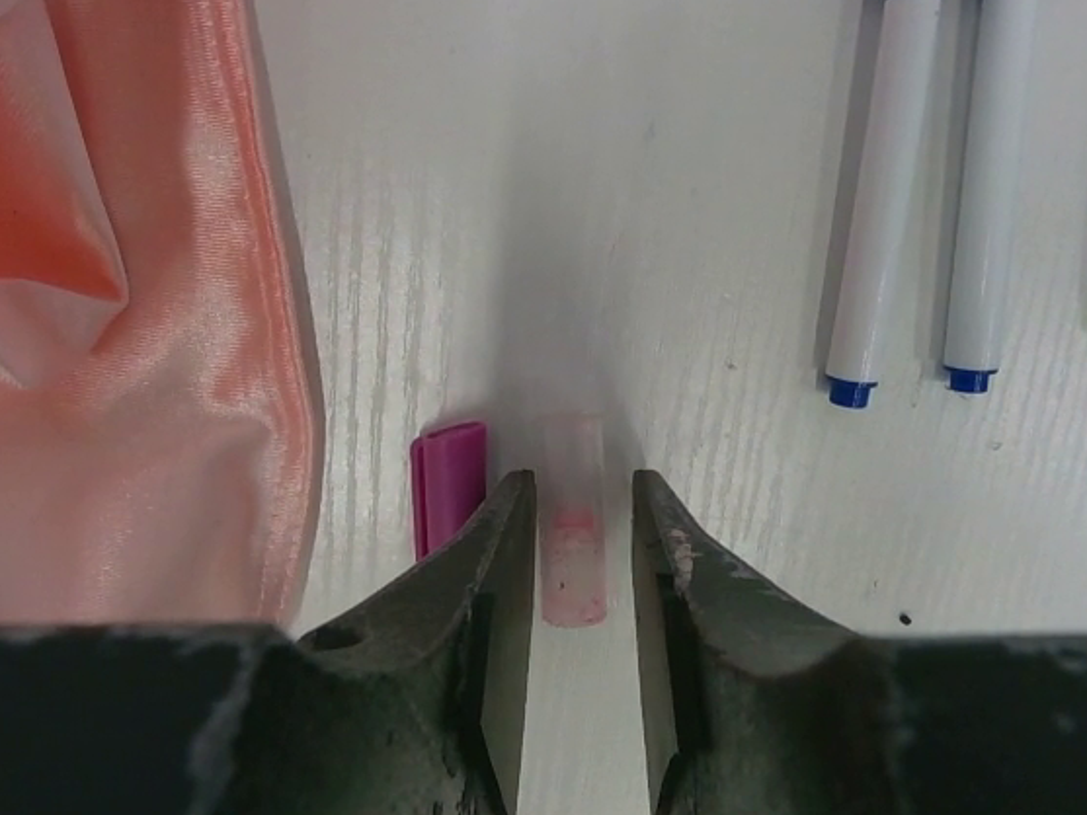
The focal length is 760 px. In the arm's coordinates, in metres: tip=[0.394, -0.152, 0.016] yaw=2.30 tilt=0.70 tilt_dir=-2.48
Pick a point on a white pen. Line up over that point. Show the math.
White pen: pixel (861, 293)
Going straight down, the gripper lands at: (581, 485)
Error right in the picture ≈ 0.053 m
Error up in the picture ≈ 0.037 m
Picture right, in the arm's axes = (cos(yaw), sin(yaw)) = (cos(2.30), sin(2.30)) = (-0.666, 0.746)
Picture up, in the arm's axes = (-sin(yaw), cos(yaw)) = (-0.746, -0.666)
Move = error right × picture right + error up × picture up = 0.053 × (-0.666, 0.746) + 0.037 × (-0.746, -0.666) = (-0.063, 0.015) m
New position = tip + move = (0.394, -0.152) + (-0.063, 0.015) = (0.331, -0.137) m
Length of the move = √((-0.063)² + 0.015²) = 0.065 m
Lined up before moving (within 0.02 m)? 0.065 ≥ 0.02, so no
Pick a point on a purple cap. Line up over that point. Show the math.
Purple cap: pixel (449, 457)
Going straight down, the gripper lands at: (581, 485)
Error right in the picture ≈ -0.024 m
Error up in the picture ≈ 0.008 m
Picture right, in the arm's axes = (cos(yaw), sin(yaw)) = (cos(2.30), sin(2.30)) = (-0.666, 0.746)
Picture up, in the arm's axes = (-sin(yaw), cos(yaw)) = (-0.746, -0.666)
Move = error right × picture right + error up × picture up = -0.024 × (-0.666, 0.746) + 0.008 × (-0.746, -0.666) = (0.010, -0.023) m
New position = tip + move = (0.394, -0.152) + (0.010, -0.023) = (0.404, -0.175) m
Length of the move = √(0.010² + (-0.023)²) = 0.025 m
Lined up before moving (within 0.02 m)? 0.025 ≥ 0.02, so no
